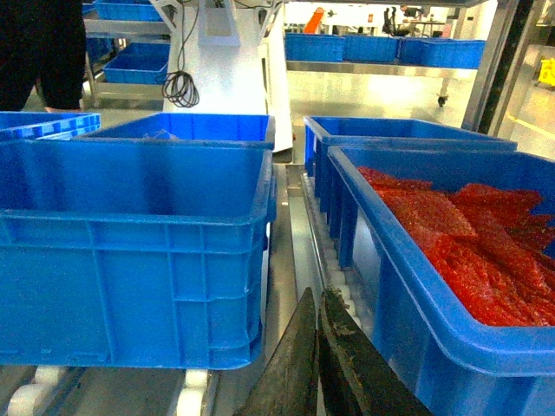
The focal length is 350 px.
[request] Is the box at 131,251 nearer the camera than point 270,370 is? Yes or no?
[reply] No.
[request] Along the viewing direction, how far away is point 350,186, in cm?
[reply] 41.9
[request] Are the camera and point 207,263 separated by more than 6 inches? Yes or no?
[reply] Yes.
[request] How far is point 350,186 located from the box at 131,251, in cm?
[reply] 25.4
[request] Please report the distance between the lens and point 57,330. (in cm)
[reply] 32.2
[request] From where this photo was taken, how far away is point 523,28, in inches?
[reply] 29.5
